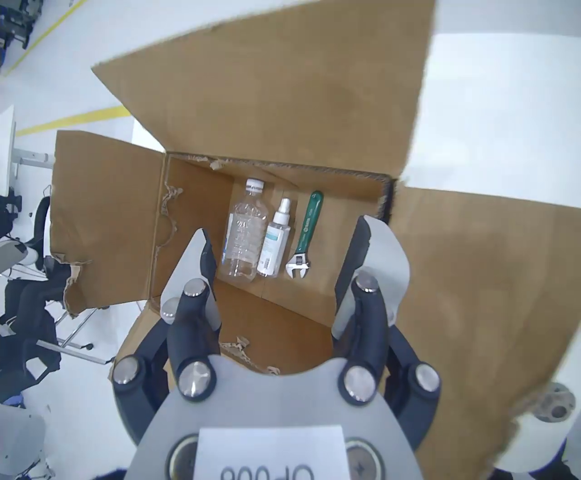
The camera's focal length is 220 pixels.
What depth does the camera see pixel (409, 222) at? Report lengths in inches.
6.4 inches
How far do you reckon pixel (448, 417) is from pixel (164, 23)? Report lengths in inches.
86.7 inches
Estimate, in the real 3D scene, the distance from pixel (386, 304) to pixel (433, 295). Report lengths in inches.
4.0 inches
